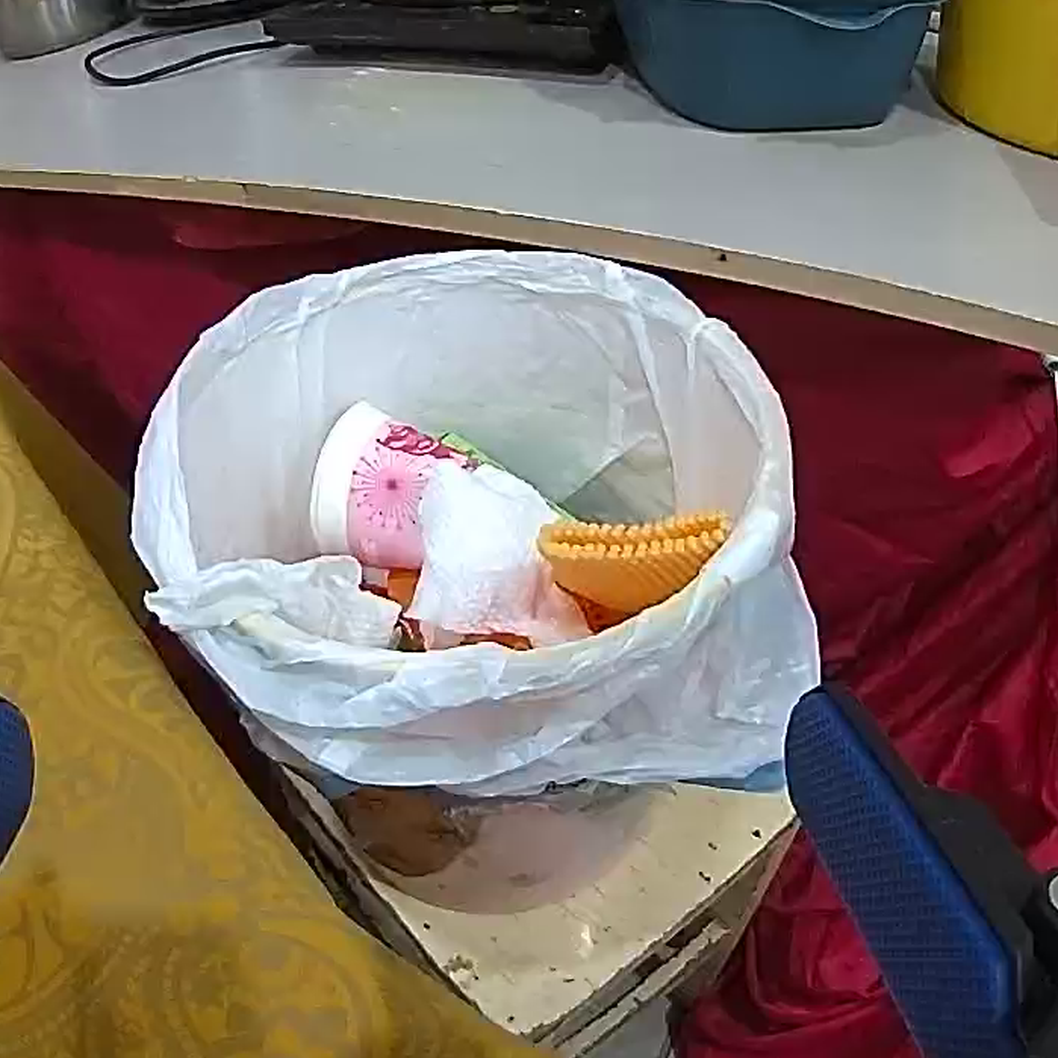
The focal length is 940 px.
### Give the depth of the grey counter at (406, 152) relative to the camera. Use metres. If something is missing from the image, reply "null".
roughly 0.541 metres

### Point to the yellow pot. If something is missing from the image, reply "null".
(1040, 46)

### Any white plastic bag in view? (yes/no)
yes

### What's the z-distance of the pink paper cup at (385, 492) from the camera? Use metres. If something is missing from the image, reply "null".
roughly 0.439 metres

